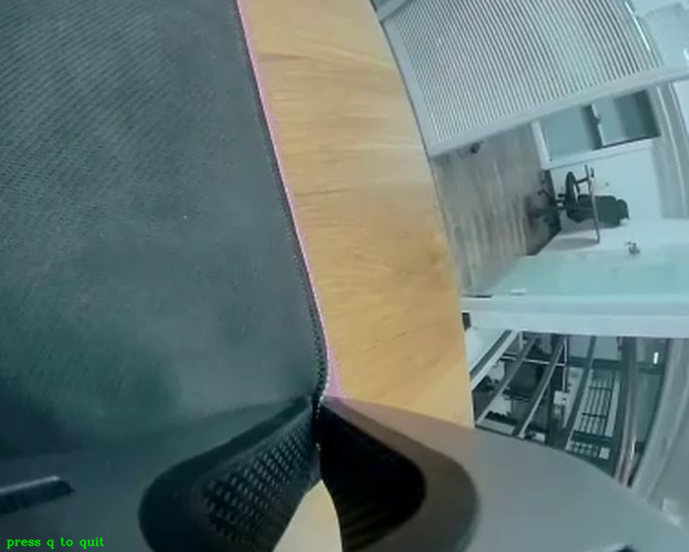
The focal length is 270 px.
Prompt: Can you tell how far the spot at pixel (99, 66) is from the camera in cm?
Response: 6.6

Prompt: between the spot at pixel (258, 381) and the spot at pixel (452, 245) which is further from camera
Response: spot at pixel (452, 245)

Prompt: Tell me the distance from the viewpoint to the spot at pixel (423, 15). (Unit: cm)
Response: 130.4

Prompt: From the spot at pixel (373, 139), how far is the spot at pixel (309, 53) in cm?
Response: 6.7

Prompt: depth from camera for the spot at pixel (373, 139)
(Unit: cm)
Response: 16.5

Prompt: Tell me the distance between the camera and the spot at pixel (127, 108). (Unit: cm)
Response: 7.5

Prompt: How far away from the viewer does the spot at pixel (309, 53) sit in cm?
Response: 13.7

